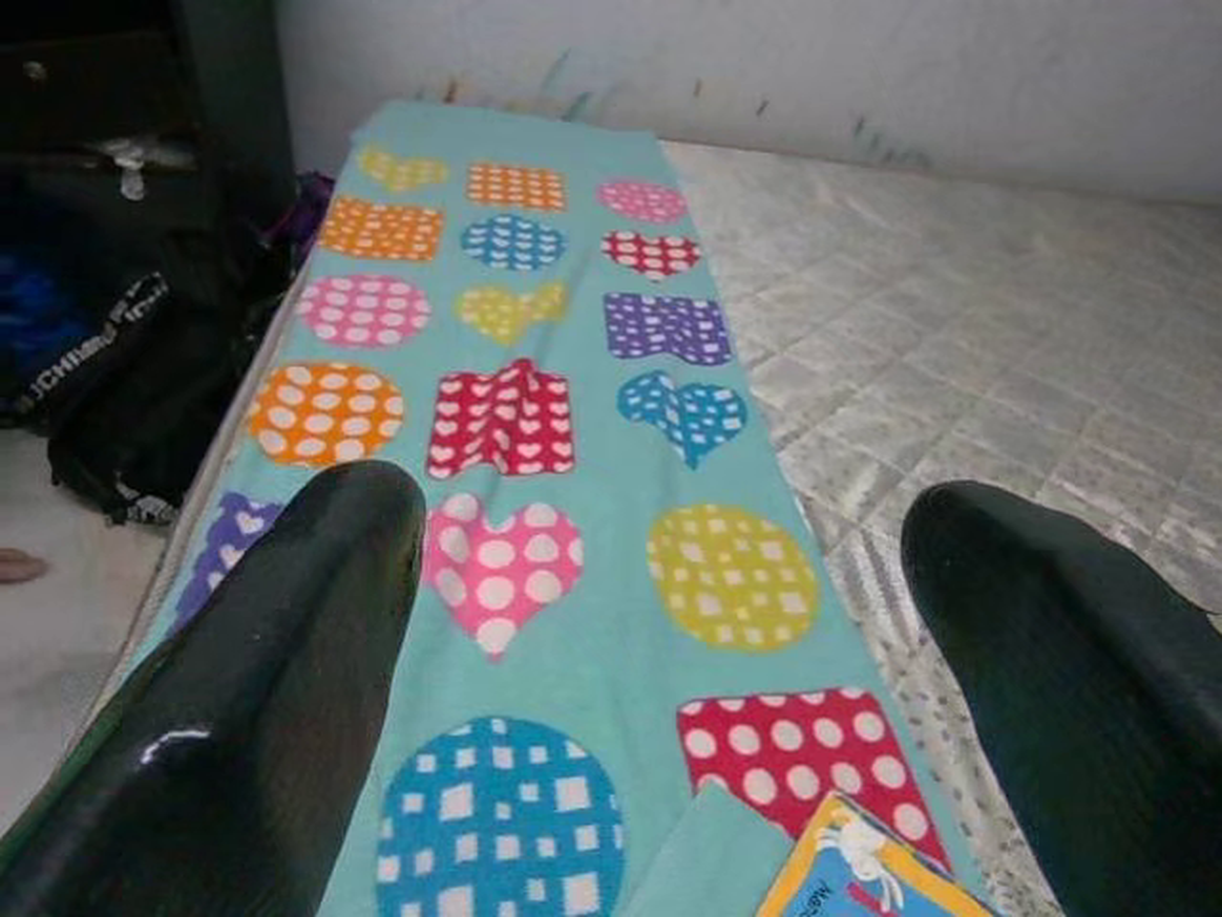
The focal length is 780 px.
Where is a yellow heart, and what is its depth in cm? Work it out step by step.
Position in the image: (499, 314)
Opposite edges: (461, 318), (566, 310)
Span in the image = √((566 - 461)² + (318 - 310)²) = 105 px
Physical span ≈ 10.9 cm
Distance from the camera = focal length · physical span / span in the image = 780 · 10.9 / 105 = 81.0 cm
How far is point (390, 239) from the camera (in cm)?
86.7
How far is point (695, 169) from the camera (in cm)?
121.6
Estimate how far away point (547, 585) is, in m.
0.529
